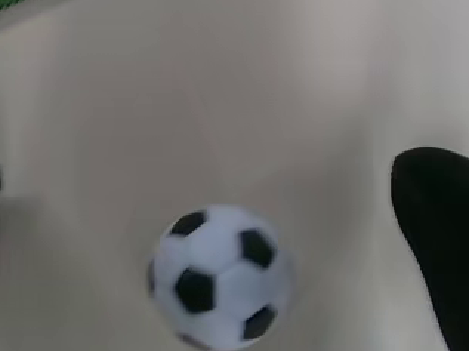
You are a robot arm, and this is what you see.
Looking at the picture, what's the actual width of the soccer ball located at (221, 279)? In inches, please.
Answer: 0.7 in
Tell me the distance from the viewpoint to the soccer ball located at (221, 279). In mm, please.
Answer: 80 mm
